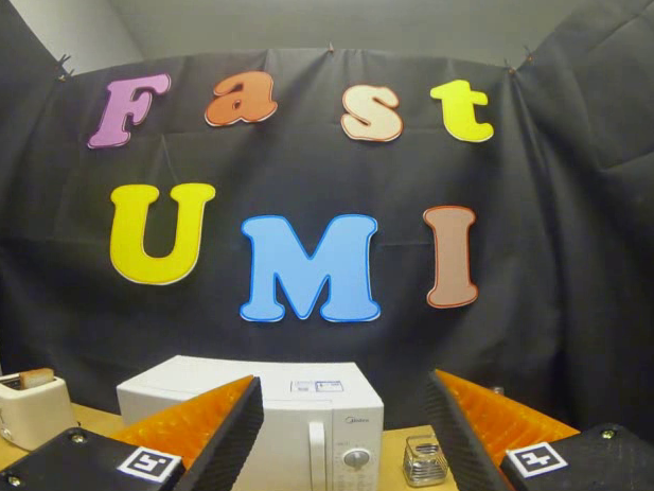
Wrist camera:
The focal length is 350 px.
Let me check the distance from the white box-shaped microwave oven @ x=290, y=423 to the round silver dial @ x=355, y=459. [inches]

4.4

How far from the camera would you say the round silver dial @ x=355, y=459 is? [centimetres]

39.7

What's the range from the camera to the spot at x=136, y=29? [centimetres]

172.0

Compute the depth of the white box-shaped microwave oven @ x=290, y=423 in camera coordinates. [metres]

0.404

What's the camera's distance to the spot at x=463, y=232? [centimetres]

84.9

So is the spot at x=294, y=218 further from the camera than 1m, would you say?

No

